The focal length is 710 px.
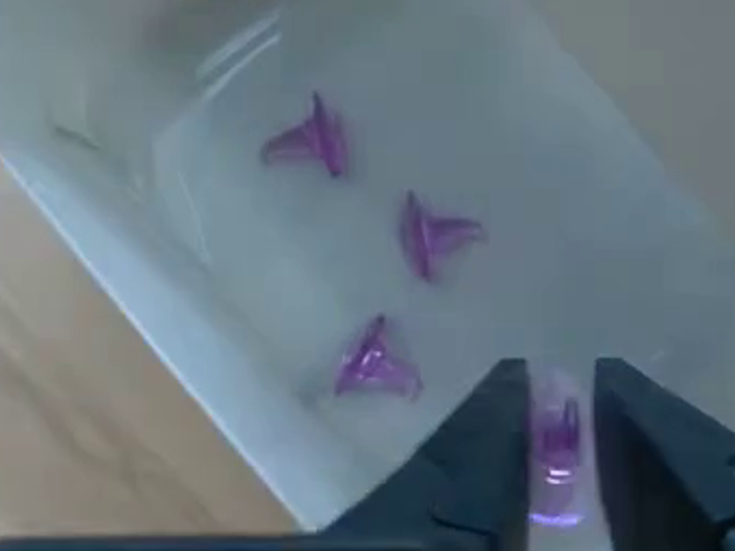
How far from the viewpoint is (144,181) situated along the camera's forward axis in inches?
8.19

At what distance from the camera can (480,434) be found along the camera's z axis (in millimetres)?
76

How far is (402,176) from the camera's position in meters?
0.20

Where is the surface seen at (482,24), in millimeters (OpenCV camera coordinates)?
(34, -74, 205)

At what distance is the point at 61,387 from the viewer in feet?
0.68

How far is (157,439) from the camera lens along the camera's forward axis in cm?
20.5

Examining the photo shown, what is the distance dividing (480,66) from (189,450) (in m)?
0.14

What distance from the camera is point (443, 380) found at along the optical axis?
0.649 ft

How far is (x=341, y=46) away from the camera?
0.680 ft

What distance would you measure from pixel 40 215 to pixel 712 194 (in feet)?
0.61

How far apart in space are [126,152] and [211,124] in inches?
0.93

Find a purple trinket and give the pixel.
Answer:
(553, 445)

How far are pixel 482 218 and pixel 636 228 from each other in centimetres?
4.6

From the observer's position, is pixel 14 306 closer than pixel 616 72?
No

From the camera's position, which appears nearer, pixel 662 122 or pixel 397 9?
pixel 662 122

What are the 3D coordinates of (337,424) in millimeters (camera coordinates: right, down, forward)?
(-7, 41, 199)

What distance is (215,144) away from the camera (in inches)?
8.19
